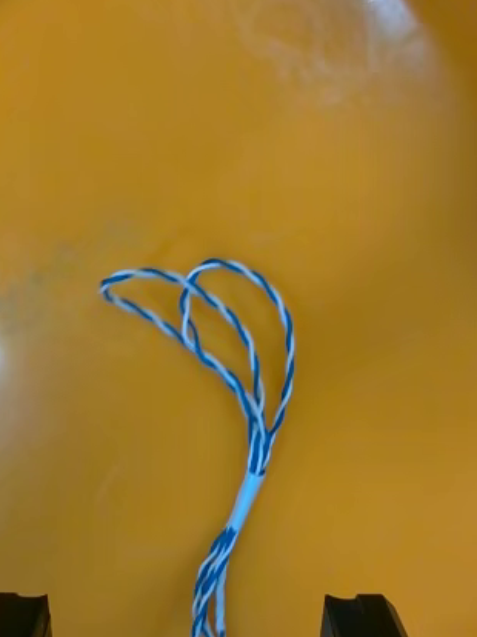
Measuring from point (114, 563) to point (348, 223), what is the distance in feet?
0.397

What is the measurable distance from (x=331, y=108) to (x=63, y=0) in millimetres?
72

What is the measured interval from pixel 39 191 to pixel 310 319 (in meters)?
0.080

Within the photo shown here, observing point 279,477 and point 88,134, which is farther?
point 279,477

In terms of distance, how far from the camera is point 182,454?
0.569ft

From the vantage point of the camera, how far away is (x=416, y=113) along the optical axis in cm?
15.3

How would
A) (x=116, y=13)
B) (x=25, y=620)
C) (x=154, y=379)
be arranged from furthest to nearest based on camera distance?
(x=154, y=379) > (x=116, y=13) > (x=25, y=620)

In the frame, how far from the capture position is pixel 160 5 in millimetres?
148

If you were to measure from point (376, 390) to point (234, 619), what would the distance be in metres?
0.084

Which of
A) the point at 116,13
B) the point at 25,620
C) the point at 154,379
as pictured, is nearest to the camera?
the point at 25,620

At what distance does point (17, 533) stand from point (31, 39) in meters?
0.141

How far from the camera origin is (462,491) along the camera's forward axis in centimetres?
17.6

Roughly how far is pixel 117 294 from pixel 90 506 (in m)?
0.065

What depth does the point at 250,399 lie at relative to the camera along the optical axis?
168 mm

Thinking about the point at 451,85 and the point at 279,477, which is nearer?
the point at 451,85

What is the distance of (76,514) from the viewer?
17.8cm

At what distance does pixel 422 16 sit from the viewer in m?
0.149

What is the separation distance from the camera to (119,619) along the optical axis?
0.186m

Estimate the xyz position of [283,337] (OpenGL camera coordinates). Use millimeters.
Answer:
(12, -5, -166)

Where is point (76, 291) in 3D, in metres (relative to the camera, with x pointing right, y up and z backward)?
(-0.044, 0.007, -0.163)

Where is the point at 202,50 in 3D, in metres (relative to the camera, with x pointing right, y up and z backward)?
(-0.009, 0.067, -0.150)

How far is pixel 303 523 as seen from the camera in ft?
0.584
